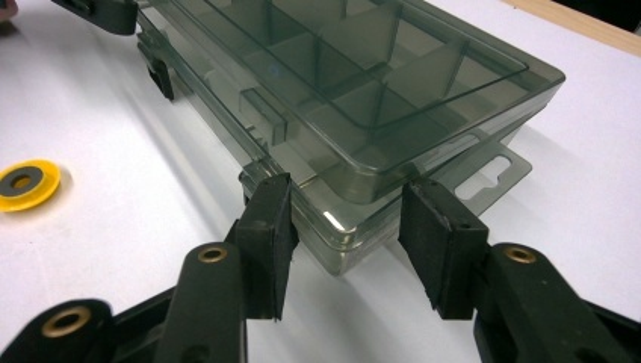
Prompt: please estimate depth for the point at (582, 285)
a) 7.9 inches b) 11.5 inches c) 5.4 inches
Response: c

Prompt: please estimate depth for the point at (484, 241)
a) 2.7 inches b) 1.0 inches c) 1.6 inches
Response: a

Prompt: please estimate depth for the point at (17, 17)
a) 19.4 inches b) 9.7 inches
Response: b

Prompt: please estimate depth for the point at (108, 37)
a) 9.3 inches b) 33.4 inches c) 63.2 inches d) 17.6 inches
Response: a

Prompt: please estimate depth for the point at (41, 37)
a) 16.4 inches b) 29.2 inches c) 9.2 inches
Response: c

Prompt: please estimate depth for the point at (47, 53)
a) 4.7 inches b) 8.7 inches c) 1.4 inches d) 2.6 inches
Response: b

